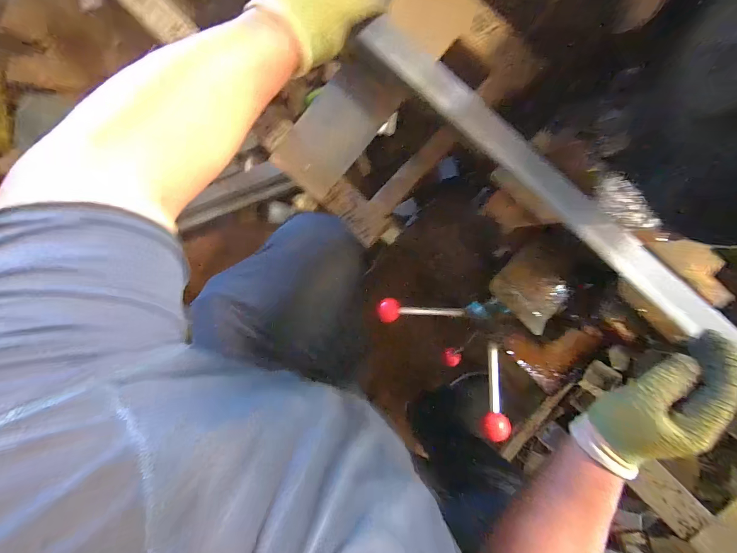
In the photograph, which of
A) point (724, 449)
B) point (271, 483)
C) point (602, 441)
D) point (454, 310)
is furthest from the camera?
point (724, 449)

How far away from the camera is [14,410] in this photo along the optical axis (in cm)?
13.2

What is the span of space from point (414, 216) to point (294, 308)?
0.711 ft

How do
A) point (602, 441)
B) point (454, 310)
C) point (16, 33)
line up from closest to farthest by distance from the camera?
point (602, 441) → point (454, 310) → point (16, 33)

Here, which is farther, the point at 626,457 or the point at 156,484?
the point at 626,457

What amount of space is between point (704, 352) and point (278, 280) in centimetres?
48.8

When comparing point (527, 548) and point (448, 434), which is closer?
point (527, 548)

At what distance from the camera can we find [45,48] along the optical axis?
108.2cm

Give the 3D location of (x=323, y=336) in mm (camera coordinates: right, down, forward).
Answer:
(-63, 84, 456)

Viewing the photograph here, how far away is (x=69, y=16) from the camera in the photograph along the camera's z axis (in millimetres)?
1082

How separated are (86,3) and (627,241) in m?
1.629

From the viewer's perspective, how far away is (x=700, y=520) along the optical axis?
0.417 m

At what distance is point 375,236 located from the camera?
488 mm

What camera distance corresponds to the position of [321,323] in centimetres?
45.6

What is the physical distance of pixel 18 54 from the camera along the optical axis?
3.399 feet

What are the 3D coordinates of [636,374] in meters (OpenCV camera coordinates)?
(0.284, 0.104, 0.345)

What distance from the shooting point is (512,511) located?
1.355ft

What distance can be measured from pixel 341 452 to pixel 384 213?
31.6 centimetres

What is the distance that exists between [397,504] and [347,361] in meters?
0.194

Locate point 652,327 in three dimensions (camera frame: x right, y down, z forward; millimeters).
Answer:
(325, 59, 372)

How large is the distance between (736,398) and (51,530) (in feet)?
1.624

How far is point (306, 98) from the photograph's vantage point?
493 millimetres

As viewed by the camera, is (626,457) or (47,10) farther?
(47,10)
